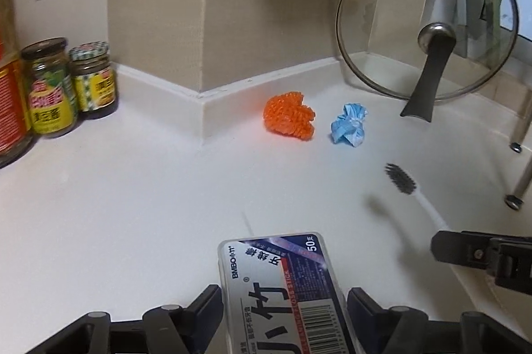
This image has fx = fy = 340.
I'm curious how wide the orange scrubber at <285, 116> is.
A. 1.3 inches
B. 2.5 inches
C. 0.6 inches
B

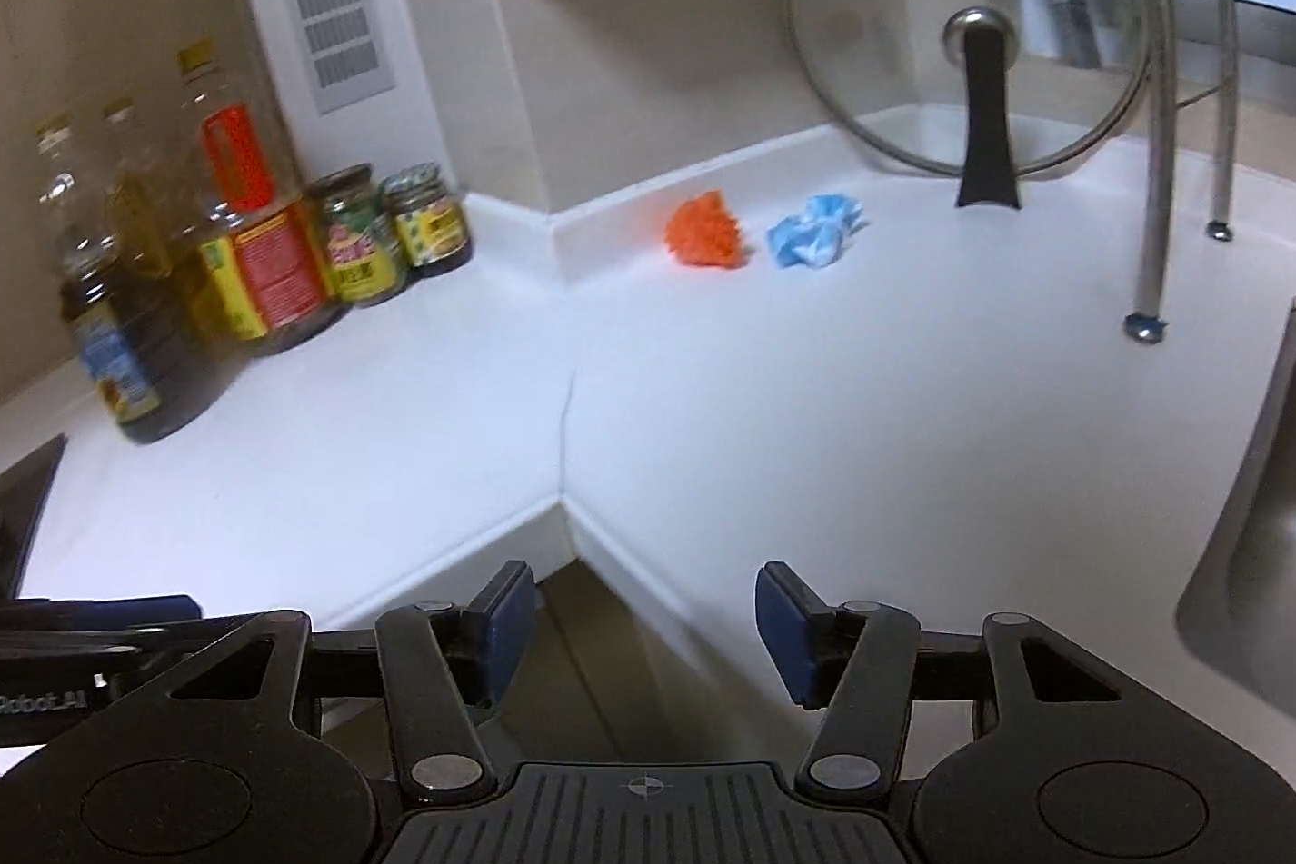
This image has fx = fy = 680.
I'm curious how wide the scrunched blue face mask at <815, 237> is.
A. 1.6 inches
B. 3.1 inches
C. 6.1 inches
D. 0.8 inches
A

